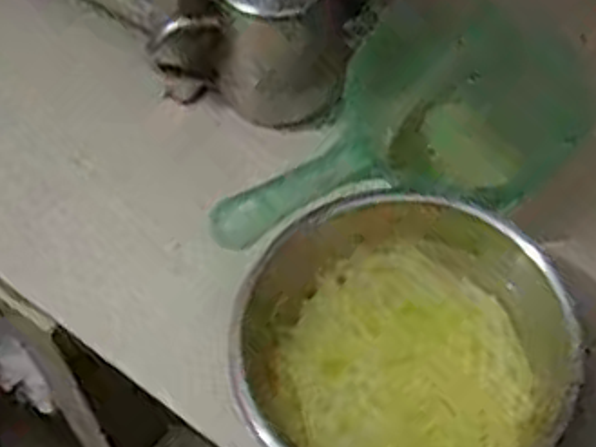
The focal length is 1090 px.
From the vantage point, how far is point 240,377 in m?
0.711

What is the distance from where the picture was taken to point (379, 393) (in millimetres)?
721

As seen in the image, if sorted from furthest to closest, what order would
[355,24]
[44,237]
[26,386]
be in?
[26,386]
[44,237]
[355,24]

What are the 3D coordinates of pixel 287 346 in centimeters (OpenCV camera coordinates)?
(-0.7, 8.2, 72.0)

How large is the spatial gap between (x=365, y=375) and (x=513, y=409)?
9.9 centimetres

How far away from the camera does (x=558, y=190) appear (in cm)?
79.5

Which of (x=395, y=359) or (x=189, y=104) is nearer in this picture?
(x=395, y=359)

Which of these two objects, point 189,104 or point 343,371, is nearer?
point 343,371

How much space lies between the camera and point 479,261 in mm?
734

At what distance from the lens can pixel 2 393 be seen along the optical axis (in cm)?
113.3

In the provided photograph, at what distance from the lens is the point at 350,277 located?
734mm

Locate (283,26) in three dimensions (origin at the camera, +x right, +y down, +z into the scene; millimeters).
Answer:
(-11, -146, 809)

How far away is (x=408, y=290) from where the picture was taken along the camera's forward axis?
73.6 cm

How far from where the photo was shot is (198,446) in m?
1.080

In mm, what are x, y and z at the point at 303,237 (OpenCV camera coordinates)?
(4, 10, 727)

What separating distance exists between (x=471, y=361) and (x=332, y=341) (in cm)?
9.4

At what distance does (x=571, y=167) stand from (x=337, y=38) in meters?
0.195

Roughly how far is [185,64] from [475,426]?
0.352 meters

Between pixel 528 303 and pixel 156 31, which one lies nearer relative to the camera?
pixel 528 303

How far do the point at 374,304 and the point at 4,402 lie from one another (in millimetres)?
561

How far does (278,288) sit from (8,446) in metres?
0.567

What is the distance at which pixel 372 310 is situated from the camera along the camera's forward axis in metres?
0.732

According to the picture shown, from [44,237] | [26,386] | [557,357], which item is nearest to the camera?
[557,357]
